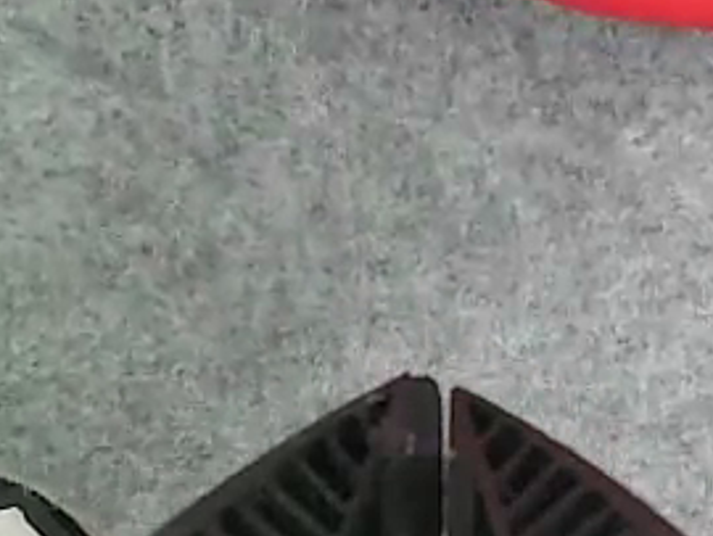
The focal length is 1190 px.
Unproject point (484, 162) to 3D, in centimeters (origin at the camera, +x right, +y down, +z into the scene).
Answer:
(2.7, -2.2, 25.0)

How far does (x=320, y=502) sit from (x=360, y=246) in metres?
0.140

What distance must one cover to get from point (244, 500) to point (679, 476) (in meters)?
0.186

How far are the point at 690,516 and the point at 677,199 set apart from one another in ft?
0.255

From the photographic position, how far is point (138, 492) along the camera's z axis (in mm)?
261

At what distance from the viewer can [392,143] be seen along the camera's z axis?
24.7cm

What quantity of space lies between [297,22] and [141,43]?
0.098 ft

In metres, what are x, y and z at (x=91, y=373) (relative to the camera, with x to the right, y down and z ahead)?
(-0.053, 0.021, 0.253)

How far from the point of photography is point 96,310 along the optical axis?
0.821ft

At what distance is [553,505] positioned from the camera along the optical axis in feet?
0.364

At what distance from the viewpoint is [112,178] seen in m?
0.244

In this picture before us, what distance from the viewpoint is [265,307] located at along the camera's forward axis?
9.98 inches

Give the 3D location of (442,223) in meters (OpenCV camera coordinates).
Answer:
(0.018, -0.010, 0.253)

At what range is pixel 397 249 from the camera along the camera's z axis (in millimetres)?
253

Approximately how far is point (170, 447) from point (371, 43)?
3.70 inches

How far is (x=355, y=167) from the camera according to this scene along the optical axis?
248 mm

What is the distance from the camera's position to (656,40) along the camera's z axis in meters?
0.247

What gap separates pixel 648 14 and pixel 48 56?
12.2cm
